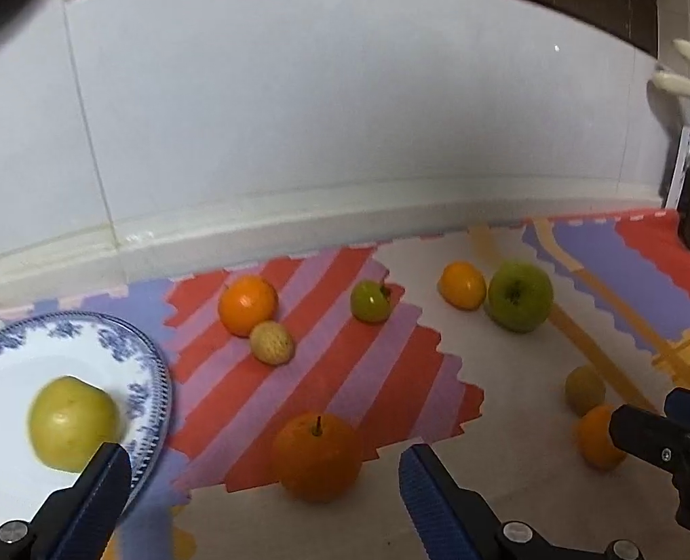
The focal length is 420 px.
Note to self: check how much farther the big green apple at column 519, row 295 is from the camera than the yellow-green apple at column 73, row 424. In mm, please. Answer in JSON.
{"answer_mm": 121}
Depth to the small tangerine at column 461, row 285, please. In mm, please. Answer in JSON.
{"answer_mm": 296}
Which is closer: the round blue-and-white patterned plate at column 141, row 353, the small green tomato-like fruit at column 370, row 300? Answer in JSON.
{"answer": "round blue-and-white patterned plate"}
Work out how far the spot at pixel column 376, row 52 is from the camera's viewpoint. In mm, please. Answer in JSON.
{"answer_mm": 279}
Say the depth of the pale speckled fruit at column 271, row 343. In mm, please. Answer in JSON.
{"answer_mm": 237}
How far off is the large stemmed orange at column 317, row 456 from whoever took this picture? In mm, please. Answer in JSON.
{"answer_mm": 162}
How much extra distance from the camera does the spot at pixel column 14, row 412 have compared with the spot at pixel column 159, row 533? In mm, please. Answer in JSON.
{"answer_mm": 42}
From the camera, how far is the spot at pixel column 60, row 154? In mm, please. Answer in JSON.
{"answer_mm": 223}
